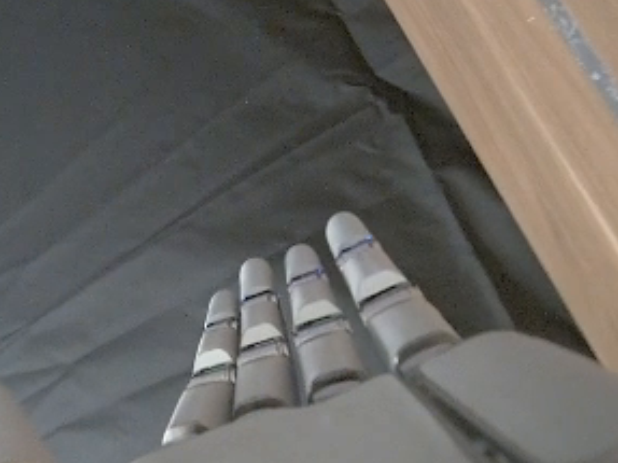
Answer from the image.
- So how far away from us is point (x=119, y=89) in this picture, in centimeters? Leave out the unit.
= 69.0
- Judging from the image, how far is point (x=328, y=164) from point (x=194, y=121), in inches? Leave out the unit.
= 7.6
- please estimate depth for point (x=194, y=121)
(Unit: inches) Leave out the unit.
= 26.5
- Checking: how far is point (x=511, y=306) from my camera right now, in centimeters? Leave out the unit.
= 63.5
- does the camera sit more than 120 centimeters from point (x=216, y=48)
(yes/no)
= No.
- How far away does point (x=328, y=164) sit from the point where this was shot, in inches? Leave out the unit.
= 25.5
